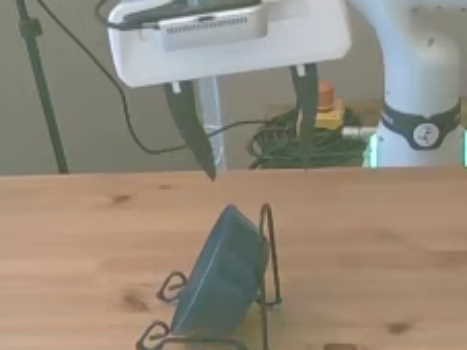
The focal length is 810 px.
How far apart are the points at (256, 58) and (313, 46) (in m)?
0.05
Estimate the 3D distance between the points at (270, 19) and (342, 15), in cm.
5.8
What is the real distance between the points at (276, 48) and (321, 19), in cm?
4.4
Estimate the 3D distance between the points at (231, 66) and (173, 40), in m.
0.05
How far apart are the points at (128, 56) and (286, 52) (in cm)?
13.3
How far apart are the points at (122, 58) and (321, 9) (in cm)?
17.2
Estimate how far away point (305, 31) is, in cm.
65.0
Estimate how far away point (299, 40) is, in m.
0.65
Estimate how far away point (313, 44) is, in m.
0.65
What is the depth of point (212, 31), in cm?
65.7
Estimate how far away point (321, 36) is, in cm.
65.0
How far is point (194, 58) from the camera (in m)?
0.67
